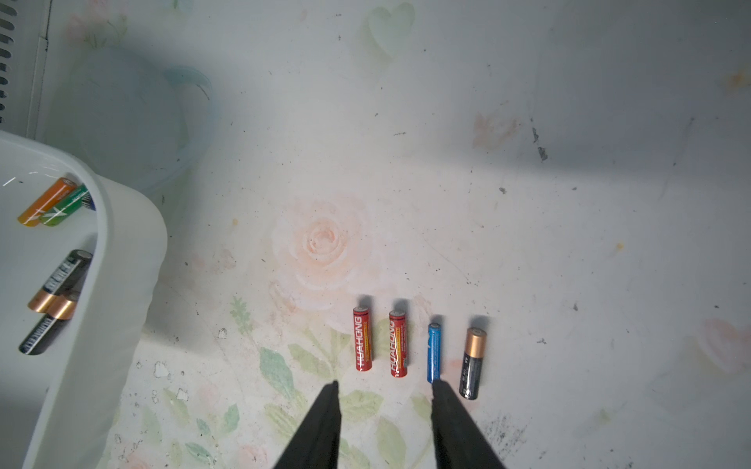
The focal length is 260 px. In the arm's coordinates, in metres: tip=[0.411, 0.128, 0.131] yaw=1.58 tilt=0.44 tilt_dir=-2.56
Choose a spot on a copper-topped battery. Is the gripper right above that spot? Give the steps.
Copper-topped battery: at (475, 334)
Spot straight below the gripper: (414, 292)
Error right in the picture ≈ 0.046 m
Error up in the picture ≈ -0.023 m
Picture right, in the arm's axes = (cos(yaw), sin(yaw)) = (cos(1.58), sin(1.58)) = (-0.009, 1.000)
Picture up, in the arm's axes = (-sin(yaw), cos(yaw)) = (-1.000, -0.009)
Move = error right × picture right + error up × picture up = 0.046 × (-0.009, 1.000) + (-0.023) × (-1.000, -0.009) = (0.023, 0.046) m
Target = tip + move = (0.411, 0.128) + (0.023, 0.046) = (0.434, 0.174) m
Distance to move = √(0.023² + 0.046²) = 0.051 m
Lined up (within 0.02 m)? 0.051 ≥ 0.02, so no
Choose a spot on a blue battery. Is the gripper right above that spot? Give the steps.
Blue battery: at (434, 329)
Spot straight below the gripper: (414, 292)
Error right in the picture ≈ 0.016 m
Error up in the picture ≈ -0.024 m
Picture right, in the arm's axes = (cos(yaw), sin(yaw)) = (cos(1.58), sin(1.58)) = (-0.009, 1.000)
Picture up, in the arm's axes = (-sin(yaw), cos(yaw)) = (-1.000, -0.009)
Move = error right × picture right + error up × picture up = 0.016 × (-0.009, 1.000) + (-0.024) × (-1.000, -0.009) = (0.024, 0.016) m
Target = tip + move = (0.411, 0.128) + (0.024, 0.016) = (0.435, 0.144) m
Distance to move = √(0.024² + 0.016²) = 0.029 m
Lined up (within 0.02 m)? 0.029 ≥ 0.02, so no
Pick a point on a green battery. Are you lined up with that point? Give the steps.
Green battery: at (71, 202)
Spot straight below the gripper: (414, 292)
Error right in the picture ≈ -0.280 m
Error up in the picture ≈ 0.066 m
Picture right, in the arm's axes = (cos(yaw), sin(yaw)) = (cos(1.58), sin(1.58)) = (-0.009, 1.000)
Picture up, in the arm's axes = (-sin(yaw), cos(yaw)) = (-1.000, -0.009)
Move = error right × picture right + error up × picture up = -0.280 × (-0.009, 1.000) + 0.066 × (-1.000, -0.009) = (-0.063, -0.281) m
Target = tip + move = (0.411, 0.128) + (-0.063, -0.281) = (0.348, -0.153) m
Distance to move = √((-0.063)² + (-0.281)²) = 0.288 m
Lined up (within 0.02 m)? 0.288 ≥ 0.02, so no
